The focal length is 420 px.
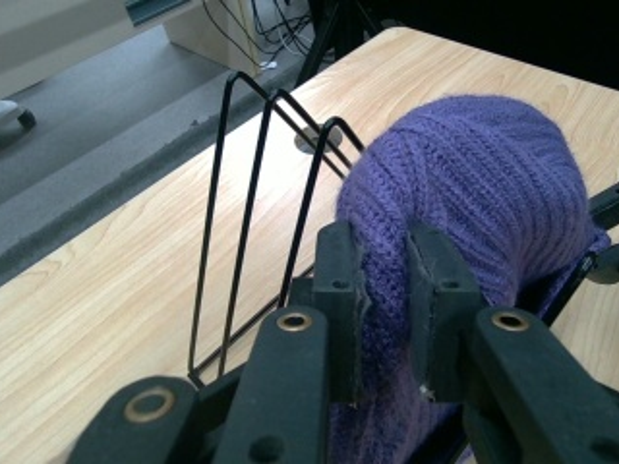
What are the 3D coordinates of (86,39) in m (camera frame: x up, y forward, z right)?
(0.516, 1.155, -0.596)

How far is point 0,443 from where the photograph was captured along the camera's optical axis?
27.5 centimetres

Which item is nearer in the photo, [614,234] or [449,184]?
[449,184]

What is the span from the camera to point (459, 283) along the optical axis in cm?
7.6

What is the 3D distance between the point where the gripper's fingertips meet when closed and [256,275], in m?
0.228

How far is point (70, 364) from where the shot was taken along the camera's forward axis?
0.304 m

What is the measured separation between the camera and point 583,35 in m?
1.115

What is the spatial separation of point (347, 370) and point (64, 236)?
1306 millimetres

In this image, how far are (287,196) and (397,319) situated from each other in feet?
0.982

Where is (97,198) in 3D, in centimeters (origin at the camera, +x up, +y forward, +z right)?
(10.0, 127.5, -62.3)

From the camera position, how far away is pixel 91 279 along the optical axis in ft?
1.146

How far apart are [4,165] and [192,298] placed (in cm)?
144.6

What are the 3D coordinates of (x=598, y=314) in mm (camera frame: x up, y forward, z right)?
(-57, 275, 199)

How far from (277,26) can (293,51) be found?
0.197 metres

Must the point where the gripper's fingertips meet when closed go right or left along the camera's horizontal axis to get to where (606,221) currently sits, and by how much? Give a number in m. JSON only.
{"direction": "right", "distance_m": 0.141}

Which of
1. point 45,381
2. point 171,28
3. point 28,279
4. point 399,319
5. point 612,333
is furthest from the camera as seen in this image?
point 171,28

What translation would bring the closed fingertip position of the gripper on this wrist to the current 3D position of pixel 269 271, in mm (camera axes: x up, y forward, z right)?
(-24, 220, -47)

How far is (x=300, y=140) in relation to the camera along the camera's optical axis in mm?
431

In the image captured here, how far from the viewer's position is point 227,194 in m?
0.393

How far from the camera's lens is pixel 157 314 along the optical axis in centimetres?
32.1

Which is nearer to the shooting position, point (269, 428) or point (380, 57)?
point (269, 428)

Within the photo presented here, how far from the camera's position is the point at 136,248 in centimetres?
36.5

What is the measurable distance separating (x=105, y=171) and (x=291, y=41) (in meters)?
0.896

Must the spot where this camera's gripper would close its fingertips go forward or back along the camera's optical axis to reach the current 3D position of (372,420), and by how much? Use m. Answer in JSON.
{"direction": "back", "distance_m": 0.022}

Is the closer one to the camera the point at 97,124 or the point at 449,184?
the point at 449,184

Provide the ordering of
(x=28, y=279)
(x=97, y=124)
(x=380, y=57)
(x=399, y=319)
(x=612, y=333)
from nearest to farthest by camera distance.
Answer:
(x=399, y=319)
(x=612, y=333)
(x=28, y=279)
(x=380, y=57)
(x=97, y=124)

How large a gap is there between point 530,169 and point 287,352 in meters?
0.084
